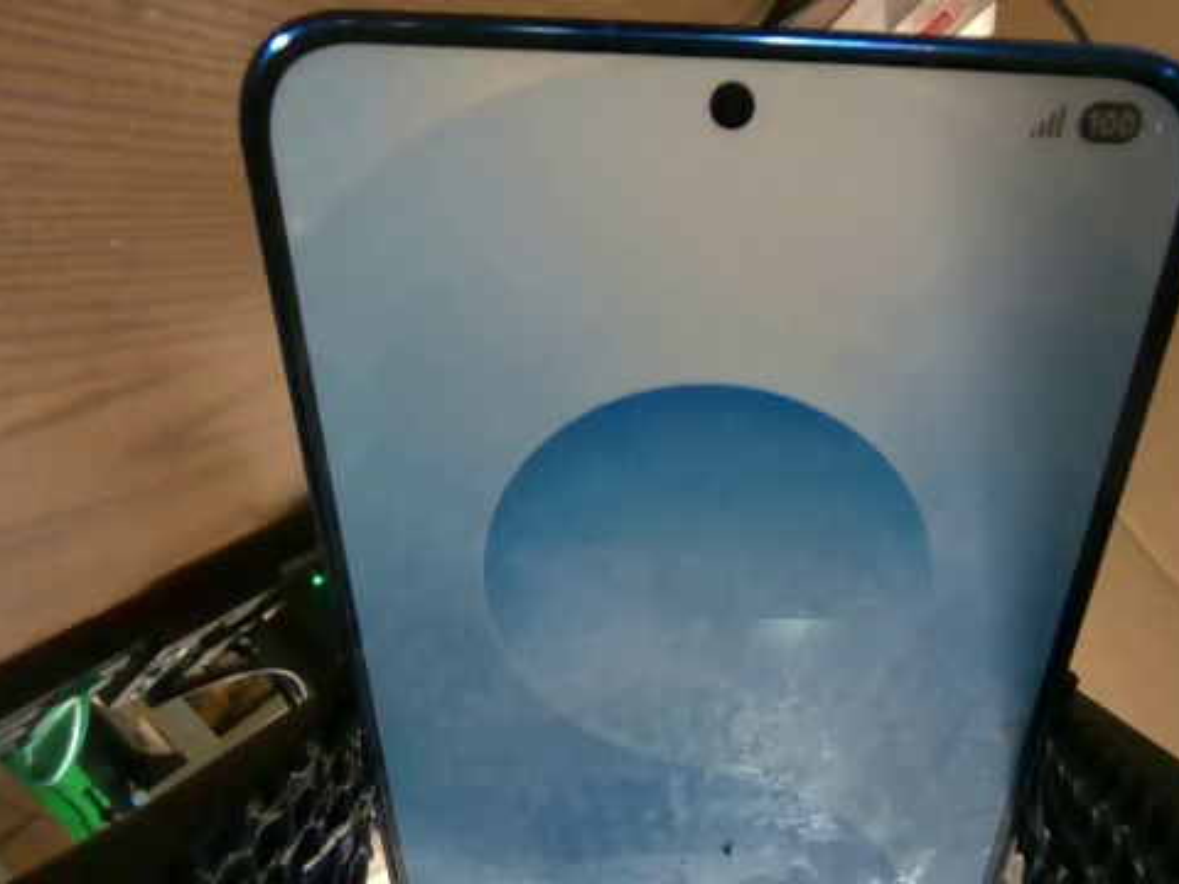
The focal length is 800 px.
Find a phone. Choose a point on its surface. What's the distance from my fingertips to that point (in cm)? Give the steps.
Where the fingertips would meet: pixel (698, 725), depth: about 9.5 cm
Phone: pixel (725, 286), depth: about 7.3 cm
Ahead = object depth - fingertip depth = 7.3 - 9.5 = -2.2 cm
Right of the fingertips: about 0.3 cm
Down from the fingertips: about -4.8 cm
Distance = sqrt(ahead^2 + right^2 + down^2) = sqrt((-2.2)^2 + 0.3^2 + (-4.8)^2) = 5.3 cm
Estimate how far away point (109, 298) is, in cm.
18.1
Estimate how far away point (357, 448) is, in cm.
7.9
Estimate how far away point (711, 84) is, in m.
0.07
